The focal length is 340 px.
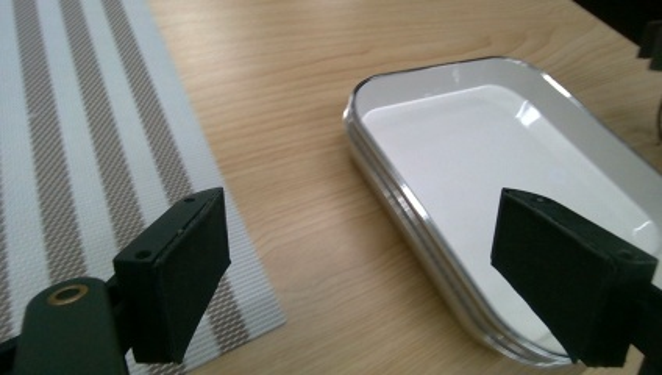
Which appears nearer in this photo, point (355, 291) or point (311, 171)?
point (355, 291)

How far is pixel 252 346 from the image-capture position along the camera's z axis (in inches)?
4.92

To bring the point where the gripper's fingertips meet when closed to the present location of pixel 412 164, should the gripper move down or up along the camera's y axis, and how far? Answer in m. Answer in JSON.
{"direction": "up", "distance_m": 0.020}

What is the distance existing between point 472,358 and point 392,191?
77 mm

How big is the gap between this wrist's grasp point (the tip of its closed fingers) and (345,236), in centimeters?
4.9

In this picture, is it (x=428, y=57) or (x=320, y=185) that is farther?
(x=428, y=57)

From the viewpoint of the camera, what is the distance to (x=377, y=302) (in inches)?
5.71

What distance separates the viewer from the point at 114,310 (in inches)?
2.39

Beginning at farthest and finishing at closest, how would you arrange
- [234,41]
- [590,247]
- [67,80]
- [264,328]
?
1. [234,41]
2. [67,80]
3. [264,328]
4. [590,247]

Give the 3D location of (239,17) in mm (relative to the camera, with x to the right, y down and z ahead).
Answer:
(-65, -121, 240)

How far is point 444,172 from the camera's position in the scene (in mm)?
188

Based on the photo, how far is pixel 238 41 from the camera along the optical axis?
0.225 metres

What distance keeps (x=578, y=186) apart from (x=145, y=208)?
0.240 meters

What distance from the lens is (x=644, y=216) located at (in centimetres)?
20.5

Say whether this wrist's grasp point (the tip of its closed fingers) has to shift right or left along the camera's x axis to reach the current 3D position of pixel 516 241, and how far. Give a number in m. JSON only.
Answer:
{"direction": "right", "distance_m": 0.037}

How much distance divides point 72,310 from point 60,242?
0.322 feet

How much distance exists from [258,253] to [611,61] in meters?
0.398

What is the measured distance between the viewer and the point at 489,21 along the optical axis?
329 mm

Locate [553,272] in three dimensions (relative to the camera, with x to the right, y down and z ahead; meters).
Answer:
(0.048, 0.018, 0.073)

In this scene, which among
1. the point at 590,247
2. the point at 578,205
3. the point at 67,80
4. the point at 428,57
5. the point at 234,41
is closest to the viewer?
the point at 590,247

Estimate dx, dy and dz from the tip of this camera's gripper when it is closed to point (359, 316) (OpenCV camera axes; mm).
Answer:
(2, 46, 26)

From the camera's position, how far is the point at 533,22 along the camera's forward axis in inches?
13.80

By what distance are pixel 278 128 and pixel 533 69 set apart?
0.174 meters

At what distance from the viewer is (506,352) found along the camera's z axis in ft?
0.413

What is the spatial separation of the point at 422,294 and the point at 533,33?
12.40 inches

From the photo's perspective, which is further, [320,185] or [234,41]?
[234,41]

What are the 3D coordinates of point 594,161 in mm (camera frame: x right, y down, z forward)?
(170, -17, 218)
